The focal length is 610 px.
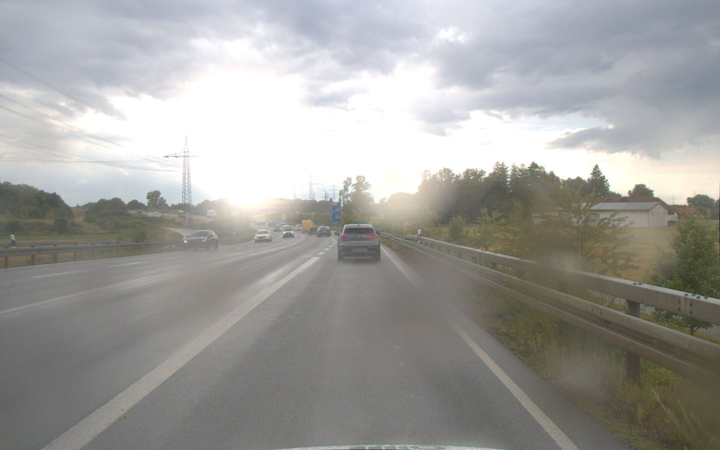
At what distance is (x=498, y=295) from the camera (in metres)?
10.8

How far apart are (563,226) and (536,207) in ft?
10.6

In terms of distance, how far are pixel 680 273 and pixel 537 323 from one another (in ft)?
46.9

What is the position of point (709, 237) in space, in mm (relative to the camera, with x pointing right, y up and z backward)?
(11833, -529, -20846)

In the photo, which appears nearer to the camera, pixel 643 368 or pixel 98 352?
pixel 643 368

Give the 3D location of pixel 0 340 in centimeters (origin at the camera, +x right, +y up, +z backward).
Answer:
(-469, -146, -778)

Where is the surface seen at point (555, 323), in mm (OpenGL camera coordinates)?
(2543, -1307, -8099)

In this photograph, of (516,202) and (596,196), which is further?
(516,202)

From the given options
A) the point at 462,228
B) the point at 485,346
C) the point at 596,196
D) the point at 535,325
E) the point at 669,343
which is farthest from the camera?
the point at 462,228

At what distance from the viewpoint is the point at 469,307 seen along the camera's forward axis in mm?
11259

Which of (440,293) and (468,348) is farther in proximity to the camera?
(440,293)

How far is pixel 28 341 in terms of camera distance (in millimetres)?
7652

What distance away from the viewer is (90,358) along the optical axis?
267 inches

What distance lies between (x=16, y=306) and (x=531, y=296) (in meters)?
9.09

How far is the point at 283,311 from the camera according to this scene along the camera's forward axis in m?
10.6

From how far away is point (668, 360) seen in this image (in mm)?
4685

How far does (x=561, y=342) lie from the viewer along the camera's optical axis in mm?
7717

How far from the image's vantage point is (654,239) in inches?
849

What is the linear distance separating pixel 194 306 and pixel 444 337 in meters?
5.14

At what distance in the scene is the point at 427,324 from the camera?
30.0 ft

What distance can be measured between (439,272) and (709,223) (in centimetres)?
1028

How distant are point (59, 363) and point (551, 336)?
19.6ft

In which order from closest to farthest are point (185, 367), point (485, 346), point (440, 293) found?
point (185, 367) < point (485, 346) < point (440, 293)
